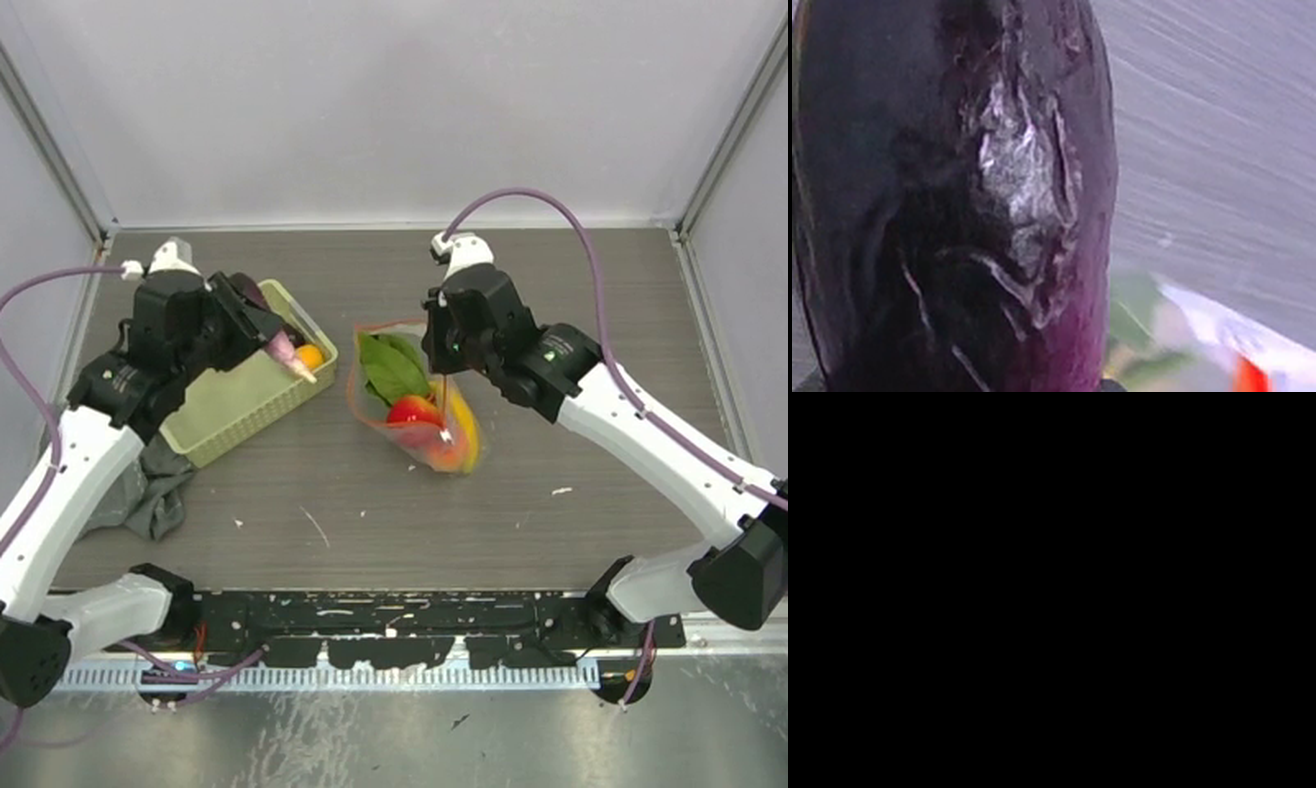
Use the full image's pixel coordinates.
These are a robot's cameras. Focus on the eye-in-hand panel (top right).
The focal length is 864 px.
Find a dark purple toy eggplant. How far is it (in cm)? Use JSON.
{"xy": [950, 204], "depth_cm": 9.6}
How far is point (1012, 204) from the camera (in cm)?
9.7
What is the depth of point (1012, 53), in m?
0.094
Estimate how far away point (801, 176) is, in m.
0.100
